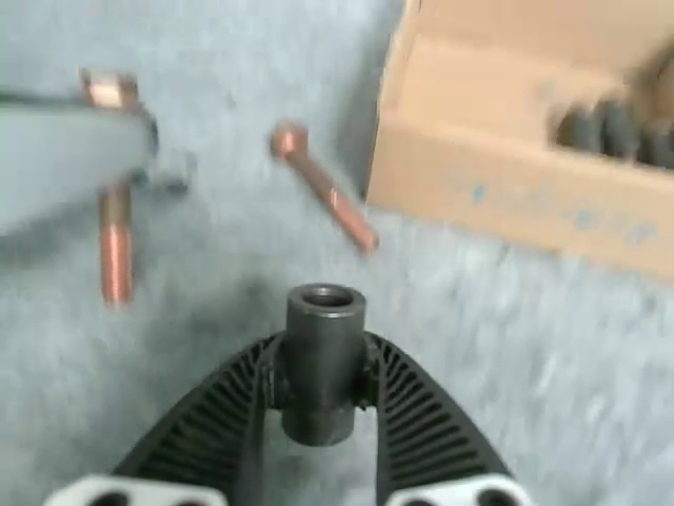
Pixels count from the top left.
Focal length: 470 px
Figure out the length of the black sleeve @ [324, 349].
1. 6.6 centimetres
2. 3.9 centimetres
2. 3.9 centimetres

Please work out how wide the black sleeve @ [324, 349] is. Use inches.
0.8 inches

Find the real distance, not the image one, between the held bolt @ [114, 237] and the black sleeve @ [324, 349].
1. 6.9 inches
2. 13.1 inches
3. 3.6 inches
3. 3.6 inches

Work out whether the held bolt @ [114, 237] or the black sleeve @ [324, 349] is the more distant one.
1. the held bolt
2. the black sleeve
1. the held bolt

